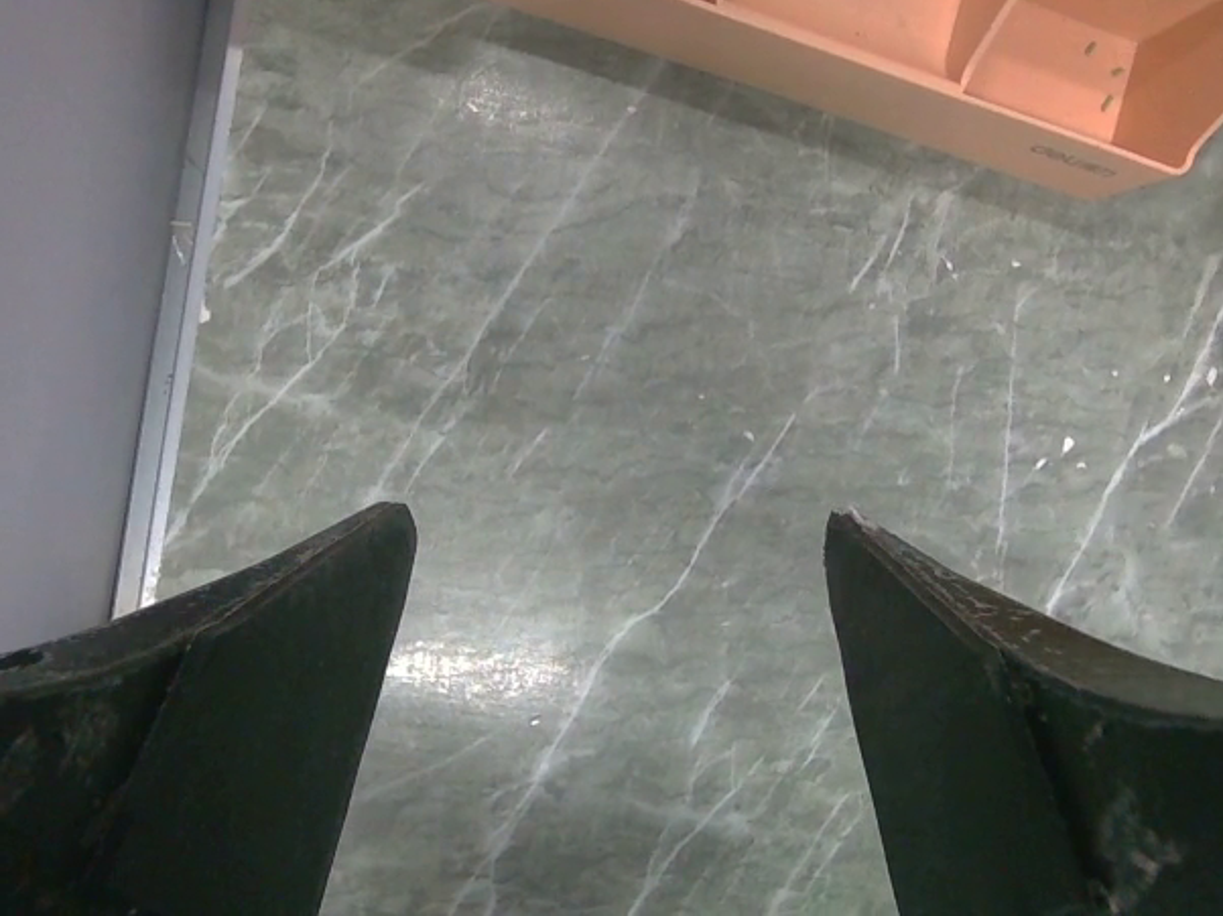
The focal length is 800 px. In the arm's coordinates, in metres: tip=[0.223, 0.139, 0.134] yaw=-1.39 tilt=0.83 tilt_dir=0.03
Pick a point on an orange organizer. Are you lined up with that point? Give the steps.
Orange organizer: pixel (1077, 68)
Spot straight below the gripper: (599, 469)
Error right in the image ~ 0.175 m
Error up in the image ~ 0.146 m
Image right, in the arm's axes = (cos(yaw), sin(yaw)) = (cos(-1.39), sin(-1.39)) = (0.180, -0.984)
Image up, in the arm's axes = (-sin(yaw), cos(yaw)) = (0.984, 0.180)
Move = error right * image right + error up * image up = 0.175 * (0.180, -0.984) + 0.146 * (0.984, 0.180) = (0.175, -0.146) m
Goal = tip + move = (0.223, 0.139) + (0.175, -0.146) = (0.398, -0.007) m
Length of the move = sqrt(0.175**2 + (-0.146)**2) = 0.228 m
Lined up (within 0.02 m)? 0.228 >= 0.02, so no
